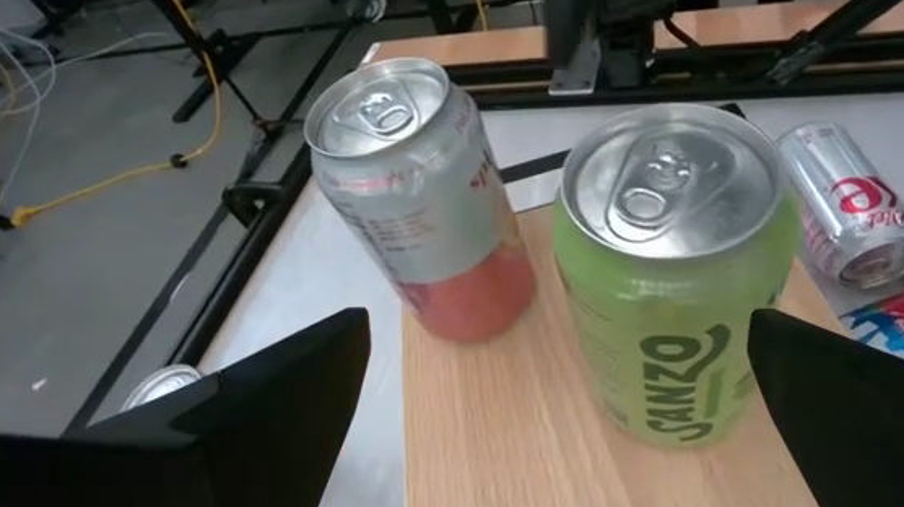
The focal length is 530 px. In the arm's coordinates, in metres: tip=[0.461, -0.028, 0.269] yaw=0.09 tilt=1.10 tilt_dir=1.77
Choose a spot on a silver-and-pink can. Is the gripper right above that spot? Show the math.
Silver-and-pink can: at (862, 238)
Where the gripper would land: (604, 504)
Offset right in the image ≈ 0.183 m
Offset up in the image ≈ 0.169 m
Image right, in the arm's axes = (cos(yaw), sin(yaw)) = (cos(0.09), sin(0.09)) = (0.996, 0.090)
Image up, in the arm's axes = (-sin(yaw), cos(yaw)) = (-0.090, 0.996)
Move = offset right * image right + offset up * image up = 0.183 * (0.996, 0.090) + 0.169 * (-0.090, 0.996) = (0.167, 0.185) m
New position = tip + move = (0.461, -0.028) + (0.167, 0.185) = (0.628, 0.157) m
Length of the move = sqrt(0.167^2 + 0.185^2) = 0.249 m
Lined up (within 0.02 m)? 0.249 >= 0.02, so no
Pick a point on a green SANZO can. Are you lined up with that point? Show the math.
Green SANZO can: at (677, 215)
Where the gripper would land: (604, 504)
Offset right in the image ≈ 0.030 m
Offset up in the image ≈ 0.026 m
Image right, in the arm's axes = (cos(yaw), sin(yaw)) = (cos(0.09), sin(0.09)) = (0.996, 0.090)
Image up, in the arm's axes = (-sin(yaw), cos(yaw)) = (-0.090, 0.996)
Move = offset right * image right + offset up * image up = 0.030 * (0.996, 0.090) + 0.026 * (-0.090, 0.996) = (0.028, 0.029) m
New position = tip + move = (0.461, -0.028) + (0.028, 0.029) = (0.489, 0.001) m
Length of the move = sqrt(0.028^2 + 0.029^2) = 0.040 m
Lined up (within 0.02 m)? 0.040 >= 0.02, so no
